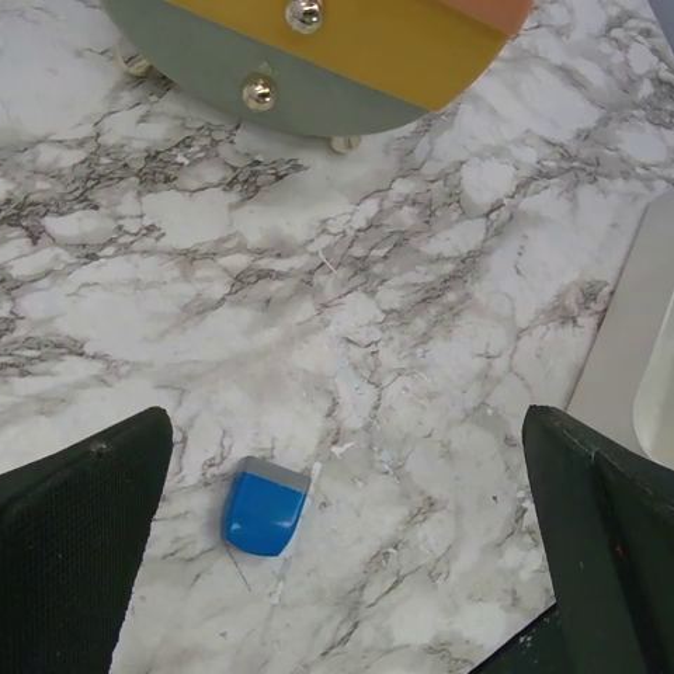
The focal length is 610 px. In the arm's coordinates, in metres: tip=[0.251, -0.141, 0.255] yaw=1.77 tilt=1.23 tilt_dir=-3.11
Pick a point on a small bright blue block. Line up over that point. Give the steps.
Small bright blue block: pixel (264, 504)
Where the gripper would land: (175, 492)
Offset right in the picture ≈ 0.047 m
Offset up in the picture ≈ -0.006 m
Picture right, in the arm's axes = (cos(yaw), sin(yaw)) = (cos(1.77), sin(1.77)) = (-0.198, 0.980)
Picture up, in the arm's axes = (-sin(yaw), cos(yaw)) = (-0.980, -0.198)
Move = offset right * picture right + offset up * picture up = 0.047 * (-0.198, 0.980) + (-0.006) * (-0.980, -0.198) = (-0.003, 0.047) m
New position = tip + move = (0.251, -0.141) + (-0.003, 0.047) = (0.248, -0.094) m
Length of the move = sqrt((-0.003)^2 + 0.047^2) = 0.047 m
Lined up to begin with (within 0.02 m)? 0.047 >= 0.02, so no
